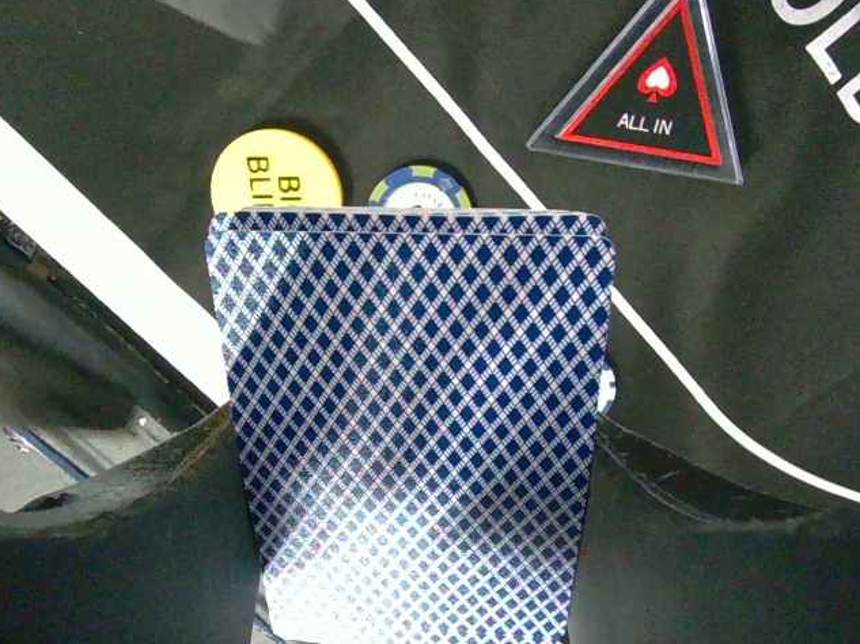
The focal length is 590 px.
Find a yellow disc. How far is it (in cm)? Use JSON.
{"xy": [275, 171], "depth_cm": 21.6}
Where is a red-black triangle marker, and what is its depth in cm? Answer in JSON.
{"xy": [639, 117], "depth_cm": 19.0}
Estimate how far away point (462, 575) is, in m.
0.112
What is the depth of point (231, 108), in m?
0.214
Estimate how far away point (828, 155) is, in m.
0.195
